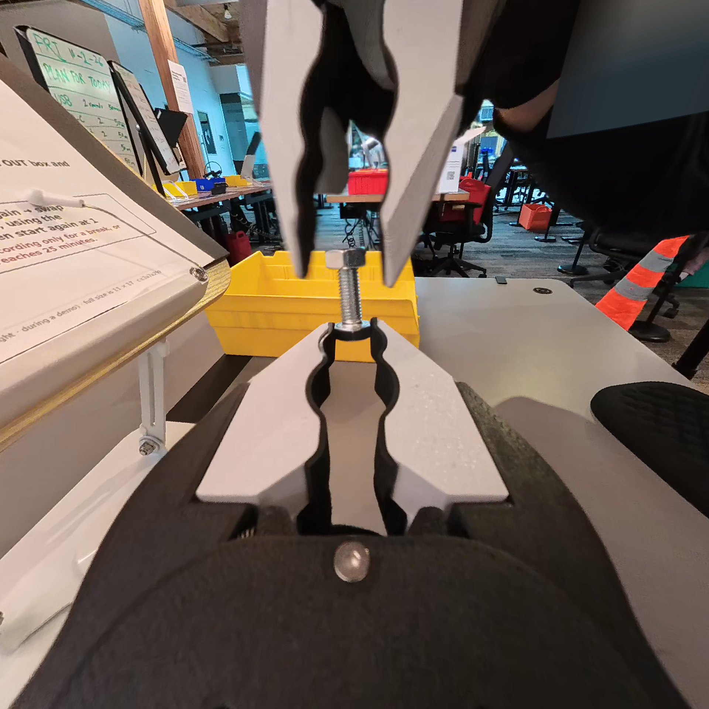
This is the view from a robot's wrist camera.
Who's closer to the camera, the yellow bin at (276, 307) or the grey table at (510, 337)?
yellow bin
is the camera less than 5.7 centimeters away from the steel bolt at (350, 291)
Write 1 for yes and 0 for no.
0
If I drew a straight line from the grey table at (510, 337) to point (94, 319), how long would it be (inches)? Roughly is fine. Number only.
19
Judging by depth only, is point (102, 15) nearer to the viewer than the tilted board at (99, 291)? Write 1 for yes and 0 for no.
0
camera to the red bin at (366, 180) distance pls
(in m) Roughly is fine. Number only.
1.60
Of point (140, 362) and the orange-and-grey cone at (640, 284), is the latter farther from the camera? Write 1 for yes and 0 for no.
1
